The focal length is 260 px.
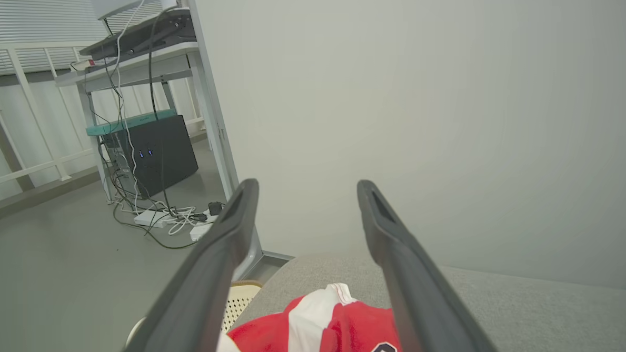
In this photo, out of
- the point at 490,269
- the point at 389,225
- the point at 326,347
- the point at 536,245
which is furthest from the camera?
the point at 490,269

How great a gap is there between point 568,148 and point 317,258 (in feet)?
1.589

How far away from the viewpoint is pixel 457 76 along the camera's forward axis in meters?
0.466

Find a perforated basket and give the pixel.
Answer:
(240, 298)

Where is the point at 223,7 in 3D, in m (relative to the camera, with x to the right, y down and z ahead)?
(-0.214, -0.405, 0.600)

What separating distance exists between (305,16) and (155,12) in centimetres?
69.7

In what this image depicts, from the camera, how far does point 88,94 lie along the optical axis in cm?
139.9

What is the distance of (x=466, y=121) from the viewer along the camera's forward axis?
490mm

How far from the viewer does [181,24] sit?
80.2 cm

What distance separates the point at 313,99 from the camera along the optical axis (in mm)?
603

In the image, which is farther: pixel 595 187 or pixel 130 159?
pixel 130 159

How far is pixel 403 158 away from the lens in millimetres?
571

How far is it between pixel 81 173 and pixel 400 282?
2.868 m

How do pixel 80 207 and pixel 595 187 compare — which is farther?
pixel 80 207

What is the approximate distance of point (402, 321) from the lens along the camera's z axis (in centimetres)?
6.3

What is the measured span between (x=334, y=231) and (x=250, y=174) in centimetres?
29.9

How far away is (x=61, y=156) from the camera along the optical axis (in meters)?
2.013

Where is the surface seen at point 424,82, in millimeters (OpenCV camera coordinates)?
(216, -181, 494)
